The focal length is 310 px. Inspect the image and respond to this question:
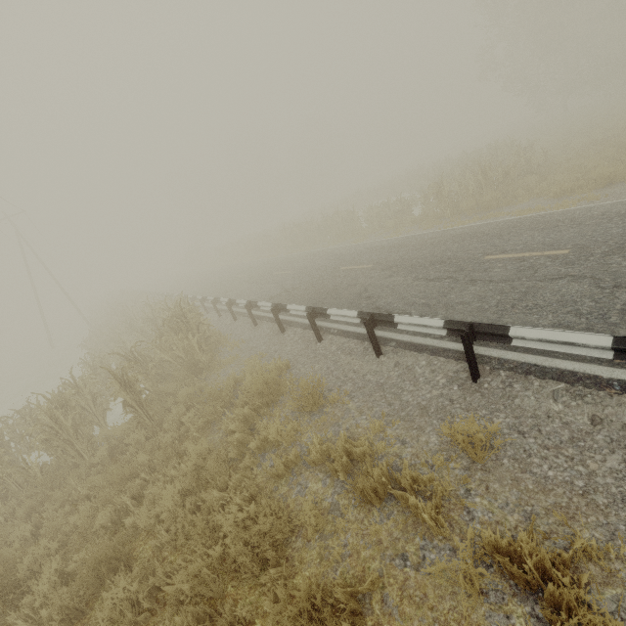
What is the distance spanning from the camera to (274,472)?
457cm

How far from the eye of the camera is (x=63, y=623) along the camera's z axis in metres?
3.91

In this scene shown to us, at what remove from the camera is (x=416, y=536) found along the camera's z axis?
3.23 metres

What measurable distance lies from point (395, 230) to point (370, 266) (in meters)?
6.09

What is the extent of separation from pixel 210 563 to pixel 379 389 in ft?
11.2

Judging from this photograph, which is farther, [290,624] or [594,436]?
[594,436]

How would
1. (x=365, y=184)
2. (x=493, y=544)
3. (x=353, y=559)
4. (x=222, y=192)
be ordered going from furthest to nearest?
1. (x=365, y=184)
2. (x=222, y=192)
3. (x=353, y=559)
4. (x=493, y=544)

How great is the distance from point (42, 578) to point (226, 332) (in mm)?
8378

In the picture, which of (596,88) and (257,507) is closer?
(257,507)

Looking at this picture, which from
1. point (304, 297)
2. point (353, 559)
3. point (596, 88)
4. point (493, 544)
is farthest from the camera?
point (596, 88)

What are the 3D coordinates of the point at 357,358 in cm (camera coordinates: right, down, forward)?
(96, 98, 672)

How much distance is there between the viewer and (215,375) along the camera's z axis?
893 centimetres

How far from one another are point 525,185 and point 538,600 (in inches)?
609

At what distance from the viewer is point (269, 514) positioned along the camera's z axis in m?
3.85

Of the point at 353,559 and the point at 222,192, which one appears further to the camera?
the point at 222,192

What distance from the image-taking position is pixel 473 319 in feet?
19.5

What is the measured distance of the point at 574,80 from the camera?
28.6 m

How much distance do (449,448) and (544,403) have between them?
134cm

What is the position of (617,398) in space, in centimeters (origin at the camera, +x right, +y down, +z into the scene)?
(353, 99, 363)

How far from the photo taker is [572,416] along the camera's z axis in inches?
145

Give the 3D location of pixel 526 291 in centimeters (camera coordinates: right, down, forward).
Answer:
(408, -40, 598)

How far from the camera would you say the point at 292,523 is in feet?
13.1

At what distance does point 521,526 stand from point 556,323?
3296 mm
